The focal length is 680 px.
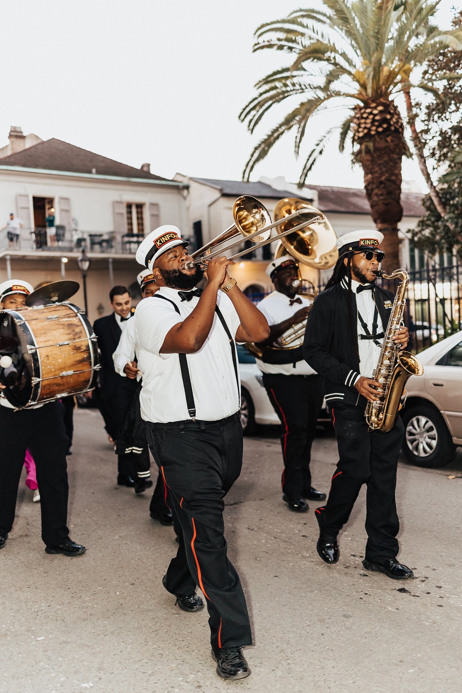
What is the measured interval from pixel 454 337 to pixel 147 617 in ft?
14.9

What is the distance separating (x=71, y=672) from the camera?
10.2 ft

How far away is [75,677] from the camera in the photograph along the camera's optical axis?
3074mm

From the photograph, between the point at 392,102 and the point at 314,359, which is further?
the point at 392,102

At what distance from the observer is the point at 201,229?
3381 cm

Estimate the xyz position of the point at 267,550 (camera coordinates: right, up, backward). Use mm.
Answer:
(254, -1407, -4699)

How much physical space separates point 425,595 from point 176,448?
1711mm

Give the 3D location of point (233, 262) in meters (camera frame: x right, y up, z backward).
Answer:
(0.01, 0.40, -3.24)

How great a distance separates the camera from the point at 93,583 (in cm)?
425

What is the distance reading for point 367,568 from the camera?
4.24 metres

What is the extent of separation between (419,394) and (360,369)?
3.00m

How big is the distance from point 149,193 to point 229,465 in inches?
1256

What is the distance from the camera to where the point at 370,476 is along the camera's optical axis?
4.13m

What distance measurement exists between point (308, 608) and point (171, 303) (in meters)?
1.82

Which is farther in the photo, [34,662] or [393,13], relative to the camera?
[393,13]

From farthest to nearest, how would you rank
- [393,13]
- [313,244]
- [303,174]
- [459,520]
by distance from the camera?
[303,174] → [393,13] → [313,244] → [459,520]

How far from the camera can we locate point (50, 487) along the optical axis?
4.75 meters

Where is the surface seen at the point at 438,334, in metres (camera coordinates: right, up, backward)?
(3.77, 0.22, -12.38)

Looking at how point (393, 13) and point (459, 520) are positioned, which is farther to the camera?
point (393, 13)

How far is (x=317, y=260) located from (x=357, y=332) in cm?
196

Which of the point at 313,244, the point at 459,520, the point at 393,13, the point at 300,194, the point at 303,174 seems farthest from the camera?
the point at 300,194

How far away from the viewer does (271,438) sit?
9570 mm

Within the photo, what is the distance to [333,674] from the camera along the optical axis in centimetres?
297
